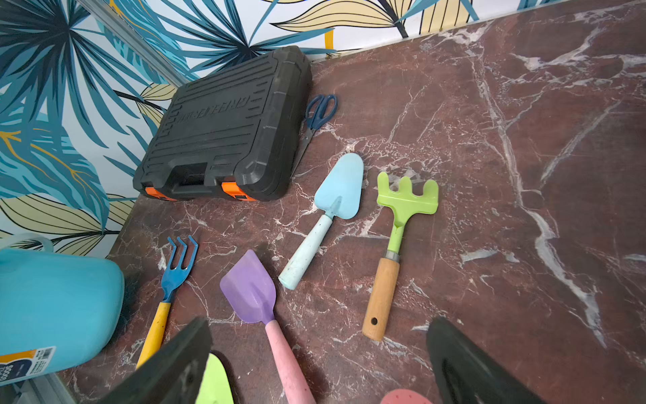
the light blue trowel at <337, 195> left-right relation to gripper: right
the light blue trowel at <337, 195> along-axis offset from the gripper tips: 9.3in
